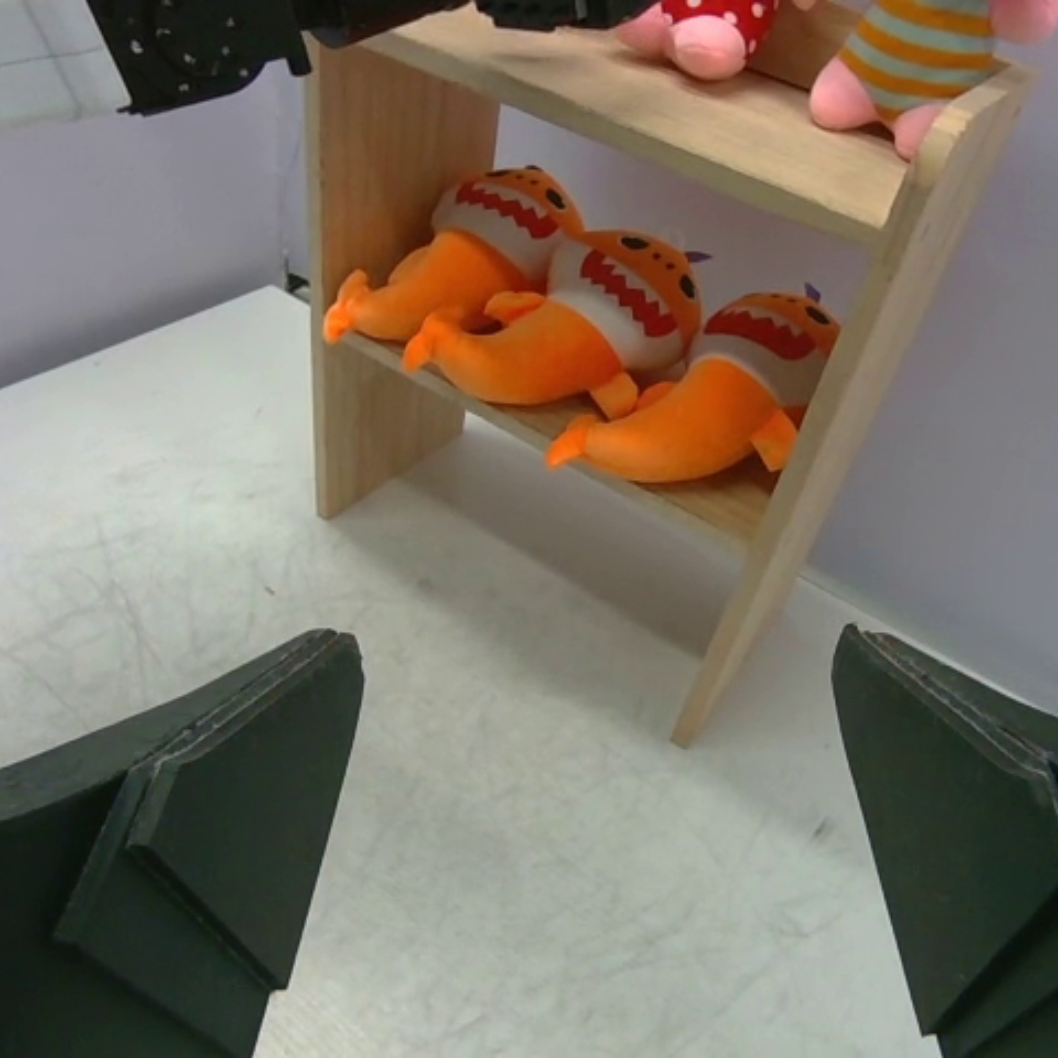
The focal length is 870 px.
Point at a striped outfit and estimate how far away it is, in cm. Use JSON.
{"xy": [918, 54], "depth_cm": 47.1}
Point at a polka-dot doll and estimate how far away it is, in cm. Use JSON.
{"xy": [706, 38], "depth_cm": 50.8}
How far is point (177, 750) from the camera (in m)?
0.089
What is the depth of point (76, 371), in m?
0.891
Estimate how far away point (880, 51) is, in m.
0.484
